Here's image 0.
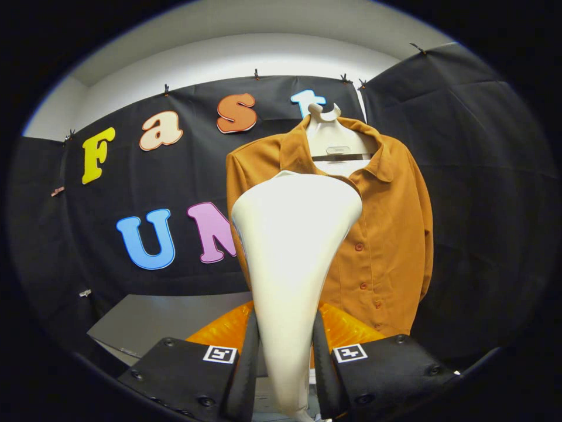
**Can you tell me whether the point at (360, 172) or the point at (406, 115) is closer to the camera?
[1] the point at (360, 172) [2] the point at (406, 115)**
[1] the point at (360, 172)

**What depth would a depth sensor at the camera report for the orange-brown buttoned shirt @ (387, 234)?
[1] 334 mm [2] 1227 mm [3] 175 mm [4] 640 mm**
[1] 334 mm

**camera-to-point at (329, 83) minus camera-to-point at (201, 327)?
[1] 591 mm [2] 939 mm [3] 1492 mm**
[1] 591 mm

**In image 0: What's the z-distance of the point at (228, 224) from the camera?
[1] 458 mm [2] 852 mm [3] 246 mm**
[2] 852 mm

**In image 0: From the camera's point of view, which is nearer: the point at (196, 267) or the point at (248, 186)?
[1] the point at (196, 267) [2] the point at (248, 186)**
[2] the point at (248, 186)

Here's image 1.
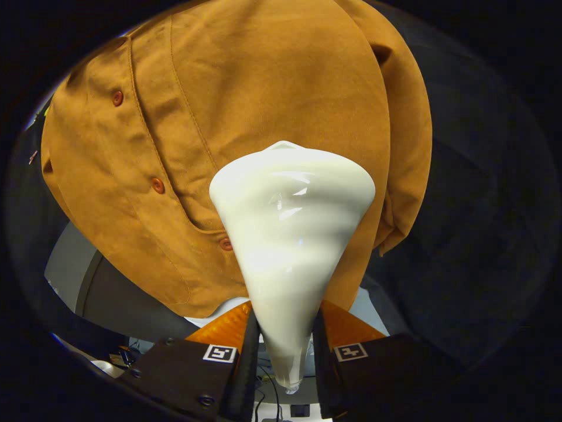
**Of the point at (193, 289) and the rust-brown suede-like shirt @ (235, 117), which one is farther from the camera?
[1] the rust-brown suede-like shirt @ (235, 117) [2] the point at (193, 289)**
[2] the point at (193, 289)

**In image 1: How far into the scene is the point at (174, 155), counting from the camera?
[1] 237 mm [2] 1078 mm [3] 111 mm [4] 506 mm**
[3] 111 mm

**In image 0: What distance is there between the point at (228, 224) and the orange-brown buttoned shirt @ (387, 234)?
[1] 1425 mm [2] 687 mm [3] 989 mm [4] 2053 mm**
[2] 687 mm

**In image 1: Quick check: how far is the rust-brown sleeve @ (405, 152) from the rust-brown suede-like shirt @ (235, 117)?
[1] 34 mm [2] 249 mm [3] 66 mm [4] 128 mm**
[4] 128 mm

